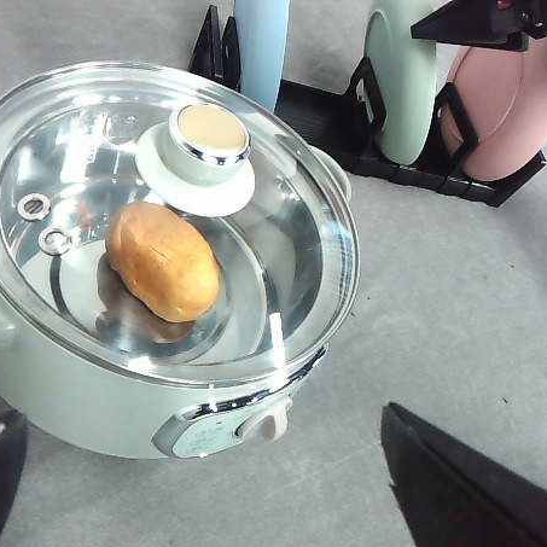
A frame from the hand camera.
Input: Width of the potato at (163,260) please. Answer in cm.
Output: 6.2
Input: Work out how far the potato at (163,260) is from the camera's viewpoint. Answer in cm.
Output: 35.8
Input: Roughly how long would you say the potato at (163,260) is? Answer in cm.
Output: 9.1
